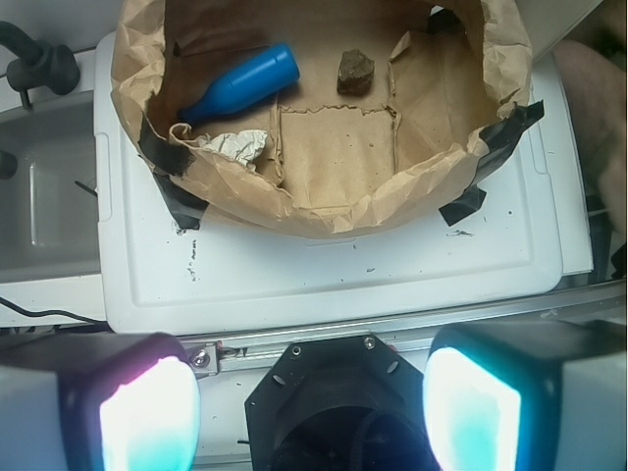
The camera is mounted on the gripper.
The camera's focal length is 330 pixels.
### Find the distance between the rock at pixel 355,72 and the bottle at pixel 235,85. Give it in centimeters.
My estimate is 10.3 cm.

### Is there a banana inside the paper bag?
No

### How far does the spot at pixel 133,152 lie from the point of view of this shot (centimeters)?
About 29.2 cm from the camera.

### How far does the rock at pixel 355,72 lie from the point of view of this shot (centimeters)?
The camera is 27.4 cm from the rock at pixel 355,72.

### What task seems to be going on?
The gripper seems to be picking items out of, or placing them into, an open brown paper bag.

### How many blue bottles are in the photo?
One

